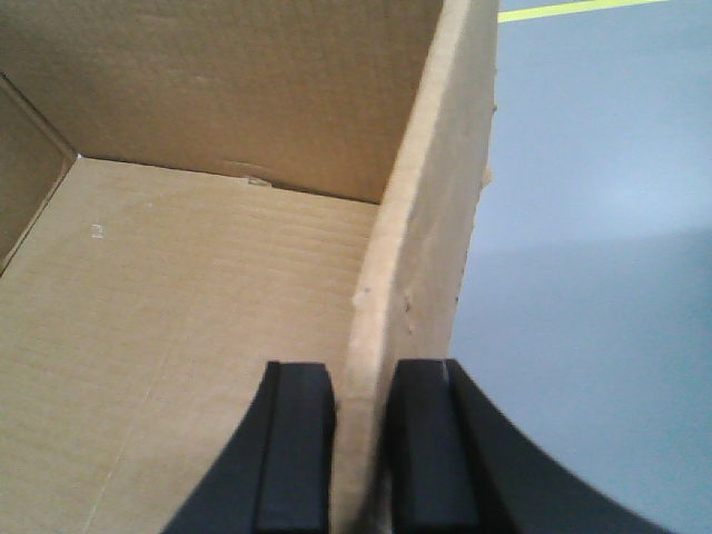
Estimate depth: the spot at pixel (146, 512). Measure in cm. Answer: 26.8 centimeters, roughly.
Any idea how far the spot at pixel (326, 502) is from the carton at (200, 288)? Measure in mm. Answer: About 272 millimeters, straight-line.
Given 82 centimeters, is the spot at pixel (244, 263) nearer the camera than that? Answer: Yep.
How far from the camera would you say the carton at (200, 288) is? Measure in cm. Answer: 33.0 centimeters or so.
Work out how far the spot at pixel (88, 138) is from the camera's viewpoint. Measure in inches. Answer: Estimated at 14.8 inches.
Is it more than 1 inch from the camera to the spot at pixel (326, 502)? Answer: Yep.
